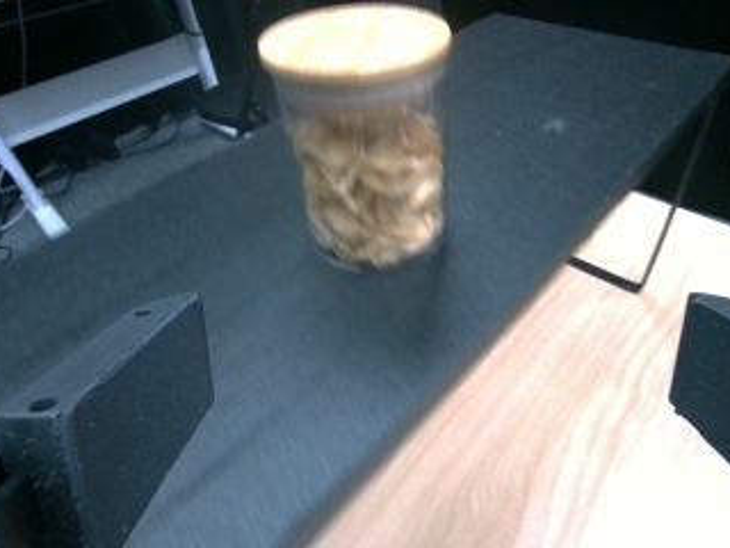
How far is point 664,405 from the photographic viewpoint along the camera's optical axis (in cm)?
37.7

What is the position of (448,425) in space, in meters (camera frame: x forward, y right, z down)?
(0.387, 0.066, 0.120)

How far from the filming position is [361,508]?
1.144 ft

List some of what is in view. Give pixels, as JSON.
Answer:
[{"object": "jar", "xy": [370, 138]}]

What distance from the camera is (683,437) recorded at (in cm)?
35.5

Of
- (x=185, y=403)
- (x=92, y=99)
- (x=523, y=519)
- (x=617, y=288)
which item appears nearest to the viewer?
(x=185, y=403)

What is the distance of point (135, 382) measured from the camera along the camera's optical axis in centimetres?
7.3

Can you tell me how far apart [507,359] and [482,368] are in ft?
0.081

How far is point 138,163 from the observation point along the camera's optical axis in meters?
2.065

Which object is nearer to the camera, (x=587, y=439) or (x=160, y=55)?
(x=587, y=439)

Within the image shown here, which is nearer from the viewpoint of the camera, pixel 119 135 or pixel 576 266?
pixel 576 266

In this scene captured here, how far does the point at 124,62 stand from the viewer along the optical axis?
6.267ft

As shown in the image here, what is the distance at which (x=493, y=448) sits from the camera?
36.8 centimetres

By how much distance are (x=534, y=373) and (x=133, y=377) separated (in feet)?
1.280

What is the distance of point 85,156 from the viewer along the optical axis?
2.119 metres

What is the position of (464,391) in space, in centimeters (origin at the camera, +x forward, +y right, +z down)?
(40.8, 8.3, 9.8)

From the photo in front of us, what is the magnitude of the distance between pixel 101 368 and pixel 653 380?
1.418ft

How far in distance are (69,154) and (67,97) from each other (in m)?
0.326
